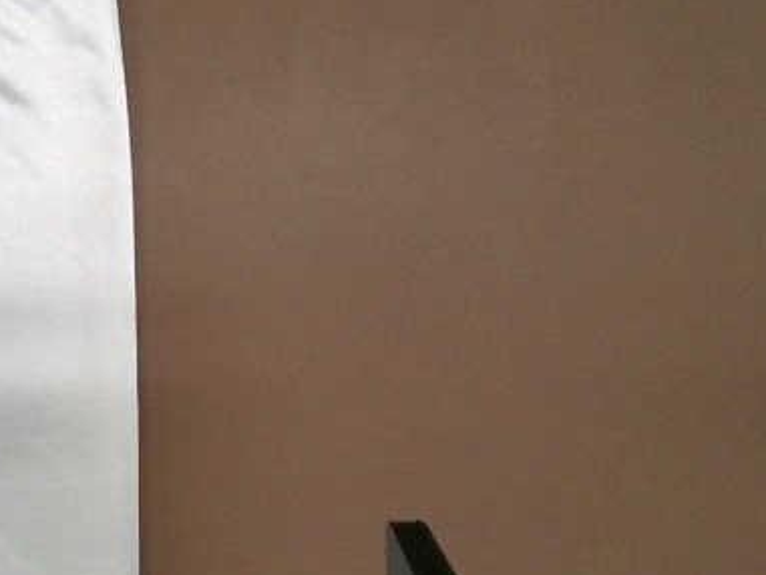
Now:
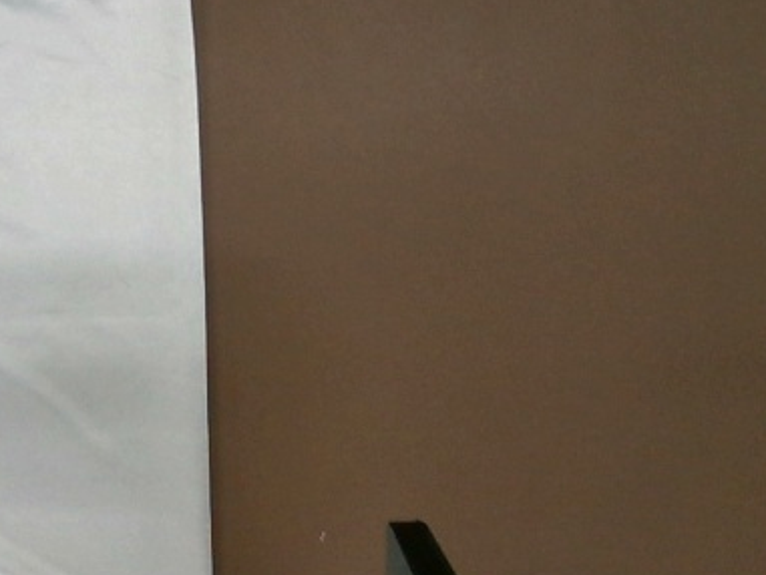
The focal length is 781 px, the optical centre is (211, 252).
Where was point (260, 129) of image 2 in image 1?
[197, 245]
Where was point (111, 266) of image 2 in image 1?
[39, 383]
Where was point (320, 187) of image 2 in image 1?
[257, 305]
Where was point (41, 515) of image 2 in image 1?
out of view
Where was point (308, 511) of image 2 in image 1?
out of view
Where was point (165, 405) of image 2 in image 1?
[94, 530]
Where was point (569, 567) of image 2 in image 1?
out of view
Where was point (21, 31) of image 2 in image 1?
out of view
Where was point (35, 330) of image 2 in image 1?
out of view
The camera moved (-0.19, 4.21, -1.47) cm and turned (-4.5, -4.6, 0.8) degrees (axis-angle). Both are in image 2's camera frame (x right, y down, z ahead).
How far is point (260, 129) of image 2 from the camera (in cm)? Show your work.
Same point in image 1: (197, 245)
Lens distortion: small
Corrected for the turn = (197, 245) rotated by (4.5, 4.6, -0.8) degrees = (259, 183)
Shift in y = 183 − 129 = 54 px
Pixels from centre = 183 − 252 = -69 px
Depth = (focal length × move down − pixels from centre × move ahead) ÷ shift = (781 × 4.21 − (-69) × (-1.47)) ÷ 54 = (3288.01 − 101.43) ÷ 54 = 3186.58 ÷ 54 = 59.0 cm
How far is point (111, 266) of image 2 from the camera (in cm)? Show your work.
Same point in image 1: (39, 383)
Lens distortion: small
Corrected for the turn = (39, 383) rotated by (4.5, 4.6, -0.8) degrees = (107, 321)
Shift in y = 321 − 266 = 55 px
Pixels from centre = 321 − 252 = 69 px
Depth = (focal length × move down − pixels from centre × move ahead) ÷ shift = (781 × 4.21 − 69 × (-1.47)) ÷ 55 = (3288.01 − (-101.43)) ÷ 55 = 3389.44 ÷ 55 = 61.6 cm
